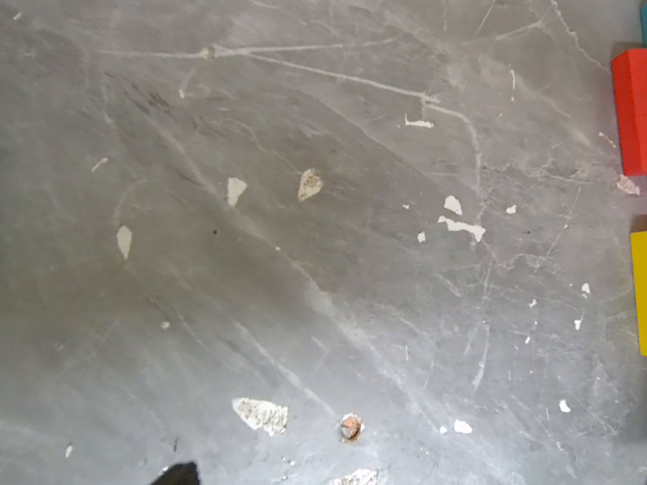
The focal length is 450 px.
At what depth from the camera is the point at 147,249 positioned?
0.192m

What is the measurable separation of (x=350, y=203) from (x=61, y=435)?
5.19 inches

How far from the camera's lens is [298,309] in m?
0.195

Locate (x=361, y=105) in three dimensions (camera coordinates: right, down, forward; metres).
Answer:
(0.019, -0.058, 0.204)

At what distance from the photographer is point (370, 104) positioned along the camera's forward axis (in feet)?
0.670

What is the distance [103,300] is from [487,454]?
6.73 inches

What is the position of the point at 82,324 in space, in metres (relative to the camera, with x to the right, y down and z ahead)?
(-0.085, 0.028, 0.188)

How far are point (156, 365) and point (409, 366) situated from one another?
10.0cm

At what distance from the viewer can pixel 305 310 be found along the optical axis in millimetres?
196

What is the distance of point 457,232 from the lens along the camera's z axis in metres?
0.205

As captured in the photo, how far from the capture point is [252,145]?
19.8cm

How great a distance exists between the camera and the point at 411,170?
204 millimetres

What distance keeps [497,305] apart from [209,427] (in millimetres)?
132

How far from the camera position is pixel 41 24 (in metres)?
0.193

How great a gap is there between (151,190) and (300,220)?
0.188 feet

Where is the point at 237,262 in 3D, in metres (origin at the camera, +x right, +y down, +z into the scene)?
(-0.032, 0.007, 0.194)

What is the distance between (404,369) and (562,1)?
0.196 meters

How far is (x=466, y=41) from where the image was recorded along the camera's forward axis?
0.211m
